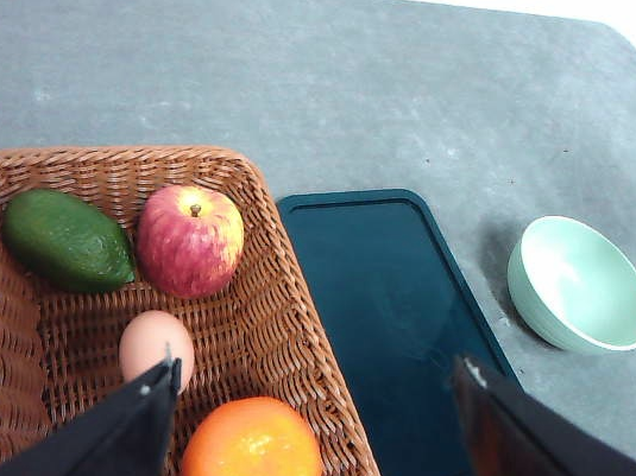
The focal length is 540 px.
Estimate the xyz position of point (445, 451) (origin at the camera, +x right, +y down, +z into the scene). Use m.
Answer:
(0.094, 0.158, 0.399)

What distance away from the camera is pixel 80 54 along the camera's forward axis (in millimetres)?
507

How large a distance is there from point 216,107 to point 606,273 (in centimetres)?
43.3

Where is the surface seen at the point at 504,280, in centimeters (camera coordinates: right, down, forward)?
(18.4, 4.2, 53.1)

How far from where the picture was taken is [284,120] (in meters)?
0.552

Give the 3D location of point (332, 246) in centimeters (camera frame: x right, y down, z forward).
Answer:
(1.3, 0.7, 47.5)

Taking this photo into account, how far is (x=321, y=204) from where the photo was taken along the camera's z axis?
49.5 centimetres

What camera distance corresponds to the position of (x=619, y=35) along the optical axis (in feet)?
3.307

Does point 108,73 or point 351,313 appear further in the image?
point 108,73

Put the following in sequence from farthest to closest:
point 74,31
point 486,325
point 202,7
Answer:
point 202,7, point 74,31, point 486,325

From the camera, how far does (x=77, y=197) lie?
38.3 centimetres

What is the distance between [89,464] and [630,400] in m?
0.539

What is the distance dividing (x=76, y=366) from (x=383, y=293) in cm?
24.4

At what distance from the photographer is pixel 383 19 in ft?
2.421

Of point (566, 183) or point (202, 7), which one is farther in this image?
point (566, 183)

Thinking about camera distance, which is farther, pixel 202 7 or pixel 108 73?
pixel 202 7

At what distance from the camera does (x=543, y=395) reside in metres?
0.466

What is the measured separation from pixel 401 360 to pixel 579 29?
806mm

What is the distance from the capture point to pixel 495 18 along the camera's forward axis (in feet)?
2.824

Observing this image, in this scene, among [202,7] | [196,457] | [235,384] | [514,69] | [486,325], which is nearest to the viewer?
[196,457]

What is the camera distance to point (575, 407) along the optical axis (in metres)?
0.471

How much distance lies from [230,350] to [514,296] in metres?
0.281

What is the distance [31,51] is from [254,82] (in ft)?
0.677
